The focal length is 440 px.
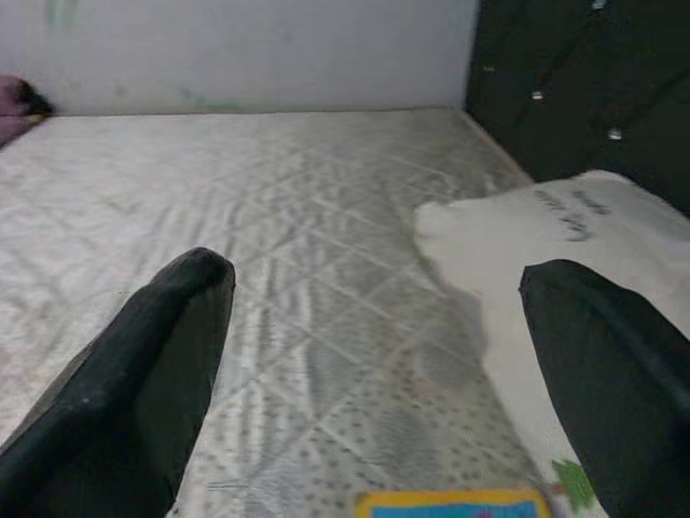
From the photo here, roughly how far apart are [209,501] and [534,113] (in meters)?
0.938

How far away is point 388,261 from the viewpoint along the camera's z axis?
74.4cm

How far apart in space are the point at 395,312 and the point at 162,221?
0.482m

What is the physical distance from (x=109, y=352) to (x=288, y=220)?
786 mm

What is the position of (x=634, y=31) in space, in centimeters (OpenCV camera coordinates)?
(44.3, -34.1, 67.2)

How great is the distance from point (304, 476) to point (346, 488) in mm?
44

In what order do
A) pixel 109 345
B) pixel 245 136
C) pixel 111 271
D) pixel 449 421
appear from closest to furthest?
pixel 109 345 → pixel 449 421 → pixel 111 271 → pixel 245 136

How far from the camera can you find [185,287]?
0.077 m

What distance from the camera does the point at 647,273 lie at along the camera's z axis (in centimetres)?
44.5

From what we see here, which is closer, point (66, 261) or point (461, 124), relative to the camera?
point (66, 261)

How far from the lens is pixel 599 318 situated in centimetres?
7.5

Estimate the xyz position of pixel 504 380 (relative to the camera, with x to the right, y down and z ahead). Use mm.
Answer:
(170, 134, 469)

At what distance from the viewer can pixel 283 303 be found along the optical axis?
654mm

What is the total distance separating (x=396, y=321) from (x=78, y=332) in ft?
1.446

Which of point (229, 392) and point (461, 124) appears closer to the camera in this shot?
point (229, 392)

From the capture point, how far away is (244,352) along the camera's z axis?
0.578 m

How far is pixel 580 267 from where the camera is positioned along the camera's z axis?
90mm

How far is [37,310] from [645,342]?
759 millimetres

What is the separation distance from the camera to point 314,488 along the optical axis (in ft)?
1.437

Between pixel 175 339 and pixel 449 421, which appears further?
pixel 449 421

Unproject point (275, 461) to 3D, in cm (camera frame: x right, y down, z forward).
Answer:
(-7.3, 21.7, 46.0)

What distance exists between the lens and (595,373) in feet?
0.249

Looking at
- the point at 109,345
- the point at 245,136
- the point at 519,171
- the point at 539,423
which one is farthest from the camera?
the point at 245,136
